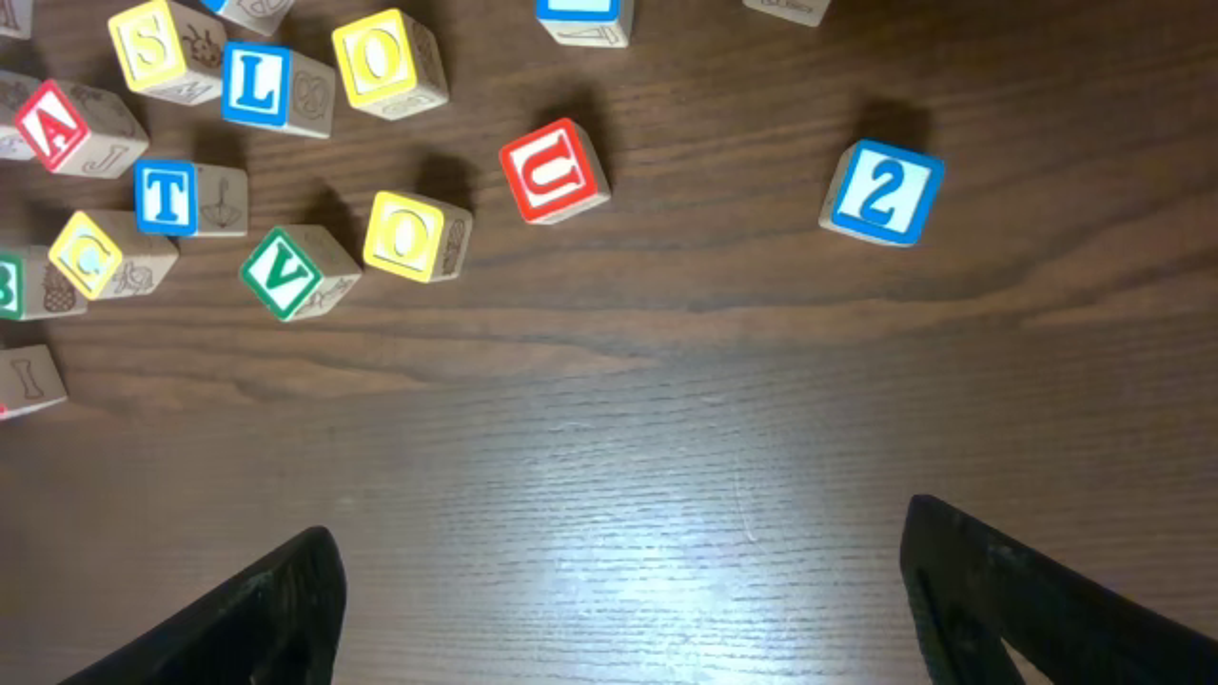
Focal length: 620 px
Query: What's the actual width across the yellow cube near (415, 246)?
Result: Around 39 mm.
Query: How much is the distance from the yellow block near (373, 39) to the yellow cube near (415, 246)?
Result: Around 79 mm.
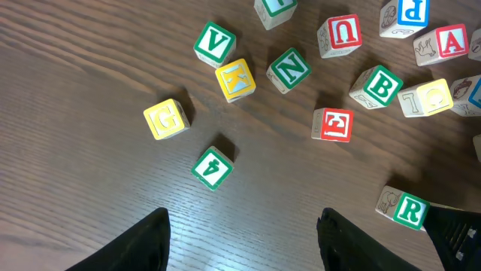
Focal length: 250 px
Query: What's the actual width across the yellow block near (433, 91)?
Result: Around 29 mm.
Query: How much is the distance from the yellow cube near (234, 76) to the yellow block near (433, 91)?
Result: Around 191 mm.
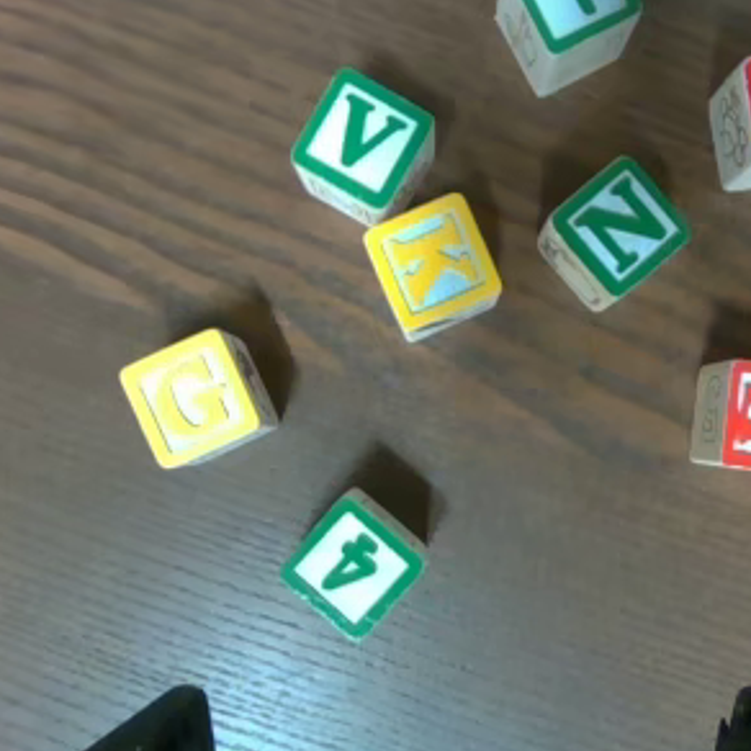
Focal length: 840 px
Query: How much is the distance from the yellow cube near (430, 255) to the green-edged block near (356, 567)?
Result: Around 87 mm.
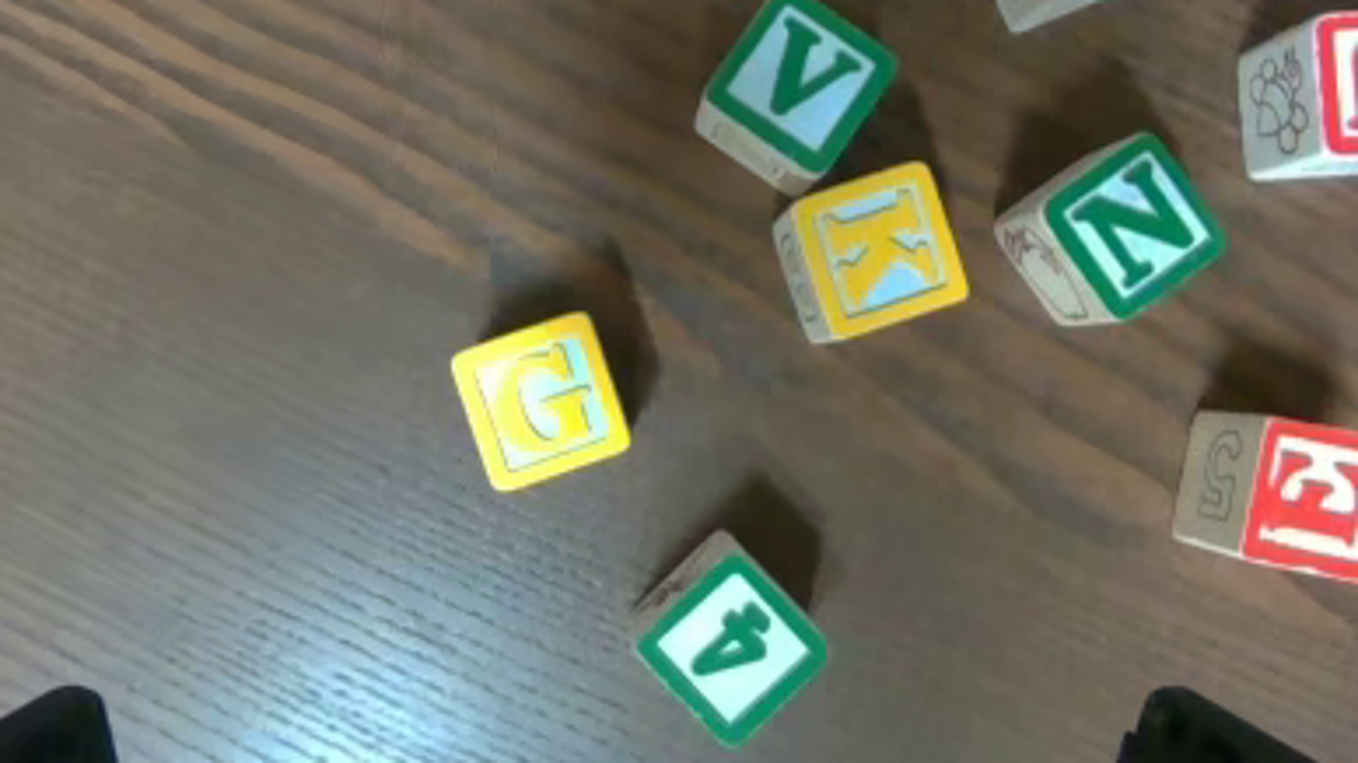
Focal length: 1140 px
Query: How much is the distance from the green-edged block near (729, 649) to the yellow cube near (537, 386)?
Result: Around 66 mm.
